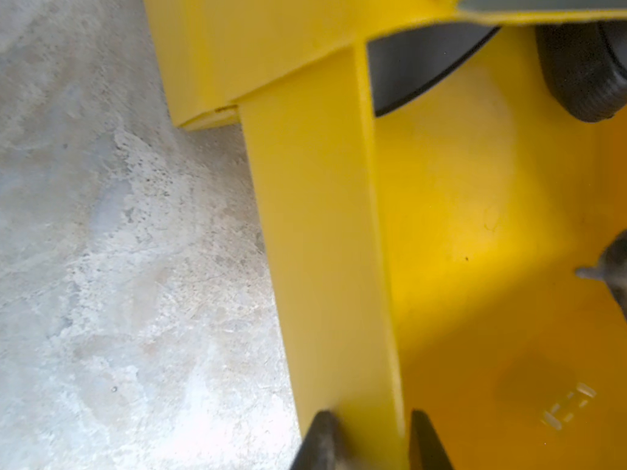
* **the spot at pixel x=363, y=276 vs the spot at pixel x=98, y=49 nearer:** The spot at pixel x=363, y=276.
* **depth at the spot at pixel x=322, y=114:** 0.066 m.
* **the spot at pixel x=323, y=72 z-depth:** 0.063 m.
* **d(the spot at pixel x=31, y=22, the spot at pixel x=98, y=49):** 0.020 m.
